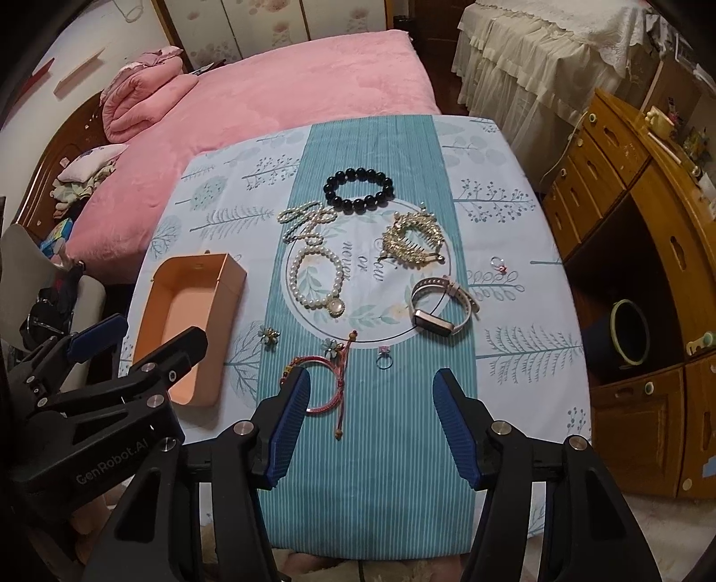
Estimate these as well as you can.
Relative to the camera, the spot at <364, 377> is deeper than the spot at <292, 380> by 6.4 inches.
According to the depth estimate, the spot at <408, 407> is 10.1 inches from the camera.
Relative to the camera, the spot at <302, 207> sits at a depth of 14.0 inches.
